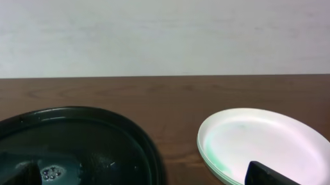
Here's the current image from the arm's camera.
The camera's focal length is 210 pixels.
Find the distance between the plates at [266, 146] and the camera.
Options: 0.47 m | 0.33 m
0.33 m
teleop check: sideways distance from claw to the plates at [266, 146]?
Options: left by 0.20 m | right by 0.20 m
right by 0.20 m
